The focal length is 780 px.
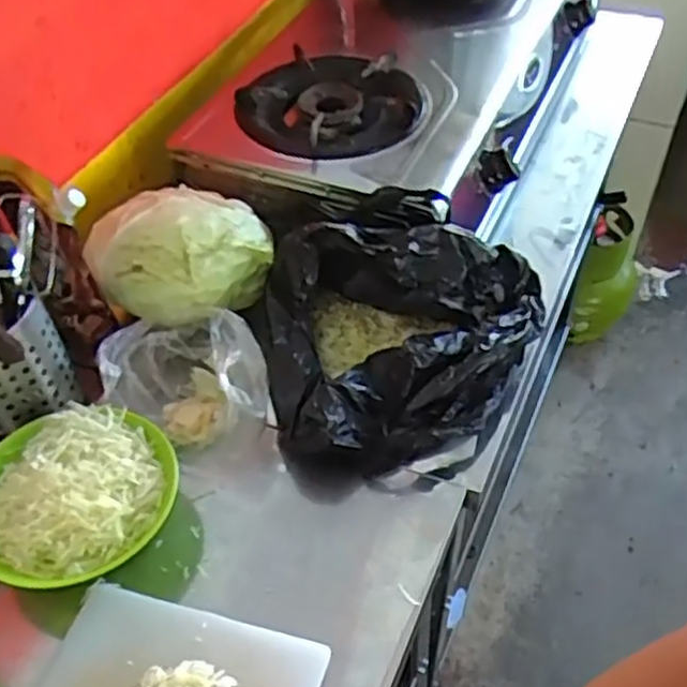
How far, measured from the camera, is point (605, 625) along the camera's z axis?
134.9 cm

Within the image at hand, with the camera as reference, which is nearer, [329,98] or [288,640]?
[288,640]

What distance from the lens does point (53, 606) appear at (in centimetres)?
66.9

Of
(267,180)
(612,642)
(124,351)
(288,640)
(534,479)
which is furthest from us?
(534,479)

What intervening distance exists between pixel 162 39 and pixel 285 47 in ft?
0.493

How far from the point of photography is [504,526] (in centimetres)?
149.2

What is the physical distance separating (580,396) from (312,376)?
3.728 feet

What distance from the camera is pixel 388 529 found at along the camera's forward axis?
0.668m

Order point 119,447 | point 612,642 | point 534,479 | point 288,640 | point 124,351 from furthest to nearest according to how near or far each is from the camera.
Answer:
1. point 534,479
2. point 612,642
3. point 124,351
4. point 119,447
5. point 288,640

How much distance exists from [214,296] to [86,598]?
0.988 feet

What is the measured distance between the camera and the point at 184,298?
770 millimetres

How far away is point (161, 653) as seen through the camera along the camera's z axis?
59.6cm

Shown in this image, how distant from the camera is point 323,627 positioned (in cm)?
60.6

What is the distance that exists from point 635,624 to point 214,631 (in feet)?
3.329

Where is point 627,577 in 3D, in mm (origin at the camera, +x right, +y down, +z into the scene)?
(541, 445, 1406)

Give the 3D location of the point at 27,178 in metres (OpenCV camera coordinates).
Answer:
(-0.278, -0.143, 0.730)

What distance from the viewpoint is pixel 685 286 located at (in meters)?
1.971

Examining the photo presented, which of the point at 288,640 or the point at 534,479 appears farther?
the point at 534,479

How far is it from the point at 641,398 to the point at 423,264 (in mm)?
1156

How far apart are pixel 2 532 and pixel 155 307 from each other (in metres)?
0.253

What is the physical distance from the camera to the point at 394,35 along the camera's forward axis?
1.098 m

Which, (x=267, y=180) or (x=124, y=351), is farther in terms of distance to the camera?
(x=267, y=180)

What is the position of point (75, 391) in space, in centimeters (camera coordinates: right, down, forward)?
(-24.9, 4.7, 74.6)
